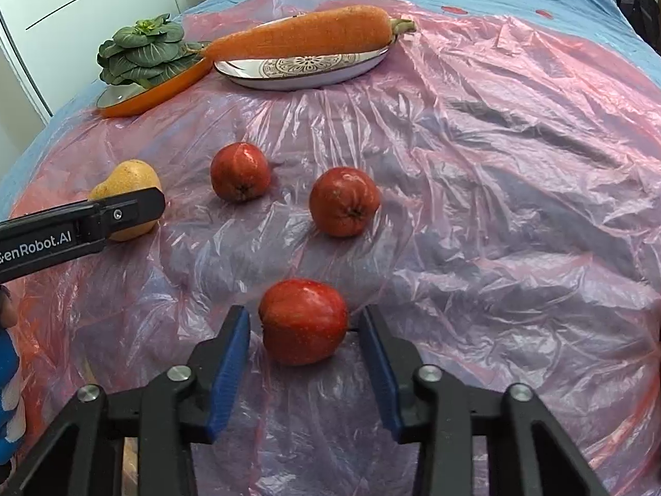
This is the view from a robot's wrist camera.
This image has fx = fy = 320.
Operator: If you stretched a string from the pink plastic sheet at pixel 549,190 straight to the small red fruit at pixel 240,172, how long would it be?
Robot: 16.4 centimeters
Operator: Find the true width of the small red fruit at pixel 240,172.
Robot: 3.3 centimeters
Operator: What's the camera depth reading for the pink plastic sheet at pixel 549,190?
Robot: 12.6 centimeters
